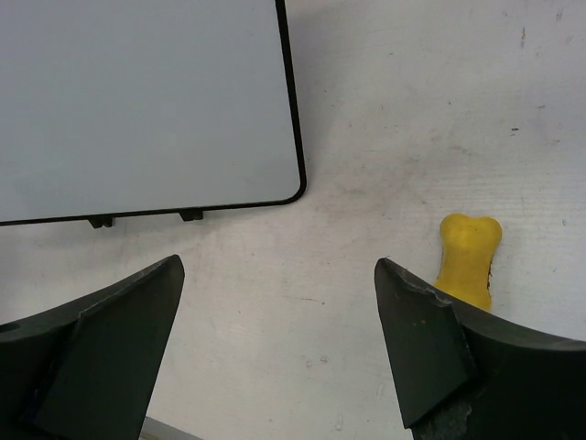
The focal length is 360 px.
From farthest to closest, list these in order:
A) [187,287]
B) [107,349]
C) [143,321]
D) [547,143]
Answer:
1. [187,287]
2. [547,143]
3. [143,321]
4. [107,349]

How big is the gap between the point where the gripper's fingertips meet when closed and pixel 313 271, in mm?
179

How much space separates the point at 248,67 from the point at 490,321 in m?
0.255

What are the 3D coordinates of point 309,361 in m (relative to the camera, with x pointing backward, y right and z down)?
(-0.320, 0.014, 0.122)

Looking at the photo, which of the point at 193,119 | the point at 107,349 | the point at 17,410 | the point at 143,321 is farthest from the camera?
the point at 193,119

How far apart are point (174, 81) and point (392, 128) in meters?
0.185

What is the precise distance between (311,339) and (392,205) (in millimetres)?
137

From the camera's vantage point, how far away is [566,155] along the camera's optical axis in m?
0.247

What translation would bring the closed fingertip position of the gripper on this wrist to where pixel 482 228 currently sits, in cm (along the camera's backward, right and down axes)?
(-10.0, 13.8, -1.4)

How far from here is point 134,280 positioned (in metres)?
0.115

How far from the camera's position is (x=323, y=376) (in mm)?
312

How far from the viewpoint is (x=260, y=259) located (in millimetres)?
352

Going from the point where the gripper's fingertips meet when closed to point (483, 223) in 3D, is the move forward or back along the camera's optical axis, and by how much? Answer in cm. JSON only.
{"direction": "forward", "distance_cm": 10.0}

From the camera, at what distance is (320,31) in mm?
345

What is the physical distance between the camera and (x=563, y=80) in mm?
252

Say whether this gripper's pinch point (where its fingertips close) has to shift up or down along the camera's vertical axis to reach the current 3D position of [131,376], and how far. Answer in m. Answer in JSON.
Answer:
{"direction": "down", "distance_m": 0.028}

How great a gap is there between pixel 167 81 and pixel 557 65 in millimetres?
295

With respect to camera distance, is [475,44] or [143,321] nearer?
[143,321]

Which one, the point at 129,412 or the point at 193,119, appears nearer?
the point at 129,412

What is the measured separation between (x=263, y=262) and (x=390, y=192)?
0.137 m

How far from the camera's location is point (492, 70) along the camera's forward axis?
10.77 inches

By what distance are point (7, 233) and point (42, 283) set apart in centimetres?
13.3

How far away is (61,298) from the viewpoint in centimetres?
49.5

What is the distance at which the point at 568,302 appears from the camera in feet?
0.784

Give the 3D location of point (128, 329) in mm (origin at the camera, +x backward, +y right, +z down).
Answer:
(-103, -48, 30)

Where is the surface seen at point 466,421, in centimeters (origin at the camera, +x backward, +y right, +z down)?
(-7.4, 3.6, 4.1)
